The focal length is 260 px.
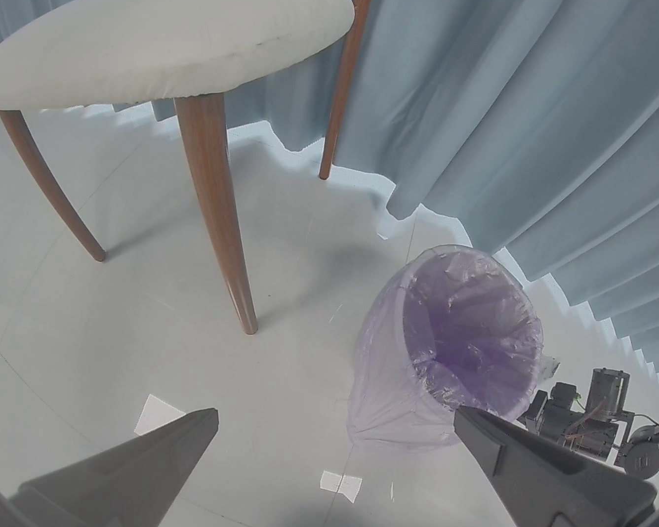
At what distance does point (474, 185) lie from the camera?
0.53 metres

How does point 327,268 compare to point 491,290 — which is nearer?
point 491,290

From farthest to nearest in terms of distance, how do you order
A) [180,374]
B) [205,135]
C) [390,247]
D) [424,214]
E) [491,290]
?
[424,214] → [390,247] → [180,374] → [491,290] → [205,135]

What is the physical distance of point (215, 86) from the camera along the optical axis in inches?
3.83

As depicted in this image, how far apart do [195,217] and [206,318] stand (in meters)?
0.23

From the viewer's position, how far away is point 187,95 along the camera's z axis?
95 millimetres

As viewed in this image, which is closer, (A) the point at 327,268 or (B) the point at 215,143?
(B) the point at 215,143

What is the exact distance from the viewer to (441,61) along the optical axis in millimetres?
375

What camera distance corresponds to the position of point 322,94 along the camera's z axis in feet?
1.66

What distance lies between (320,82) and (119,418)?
2.458 ft

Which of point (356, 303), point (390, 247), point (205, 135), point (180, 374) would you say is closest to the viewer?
point (205, 135)

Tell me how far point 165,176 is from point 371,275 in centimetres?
55.7

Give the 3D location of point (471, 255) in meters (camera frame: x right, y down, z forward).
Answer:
(0.190, -0.014, 0.317)

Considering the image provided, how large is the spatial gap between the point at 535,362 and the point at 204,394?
20.26 inches

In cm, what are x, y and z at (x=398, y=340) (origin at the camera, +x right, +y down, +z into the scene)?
(6.8, 7.5, 24.0)

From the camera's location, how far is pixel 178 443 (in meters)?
0.06

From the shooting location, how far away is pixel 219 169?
0.545 feet

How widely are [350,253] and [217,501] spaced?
0.54 m

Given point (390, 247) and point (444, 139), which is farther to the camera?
point (390, 247)

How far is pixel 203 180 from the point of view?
0.17m

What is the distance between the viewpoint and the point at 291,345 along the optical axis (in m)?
0.45

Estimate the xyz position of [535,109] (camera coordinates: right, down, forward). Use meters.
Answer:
(0.364, -0.284, 0.343)

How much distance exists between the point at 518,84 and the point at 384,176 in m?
0.38
